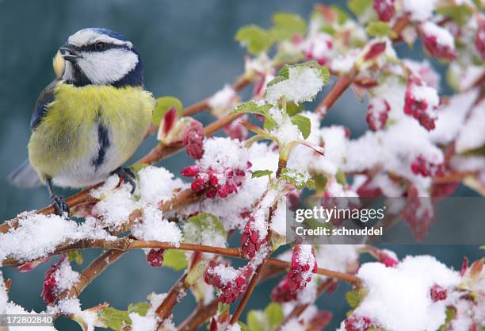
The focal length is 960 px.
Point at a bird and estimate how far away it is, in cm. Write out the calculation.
Pixel: (87, 117)
Edge pixels: (51, 202), (122, 36)
Size in pixels = sqrt((122 - 51)^2 + (202 - 36)^2) = 181 px
Physical size: about 6.5 cm
Distance from the camera = focal length * physical size / size in pixels = 960 * 6.5 / 181 = 34.5 cm
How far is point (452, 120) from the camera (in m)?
0.379
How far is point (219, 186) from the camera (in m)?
0.275
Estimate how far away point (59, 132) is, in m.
0.341
